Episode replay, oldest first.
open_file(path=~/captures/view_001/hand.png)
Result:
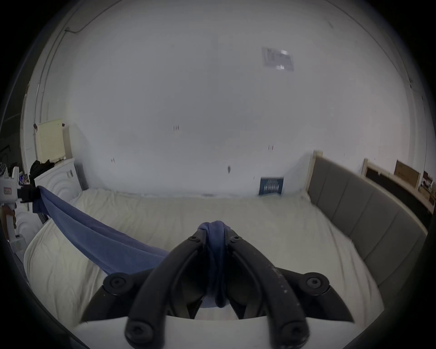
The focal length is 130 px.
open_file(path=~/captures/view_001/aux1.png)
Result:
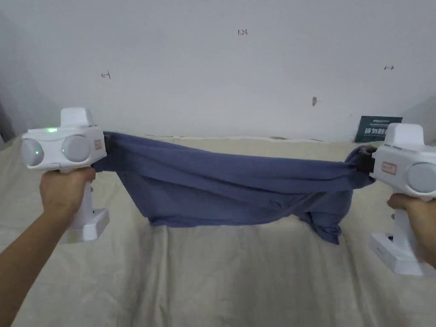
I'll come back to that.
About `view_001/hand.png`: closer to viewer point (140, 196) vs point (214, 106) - Point (214, 106)
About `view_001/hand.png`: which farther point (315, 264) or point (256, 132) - Point (256, 132)
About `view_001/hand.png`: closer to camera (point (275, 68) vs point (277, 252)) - Point (277, 252)
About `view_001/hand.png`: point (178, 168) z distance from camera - 86 centimetres
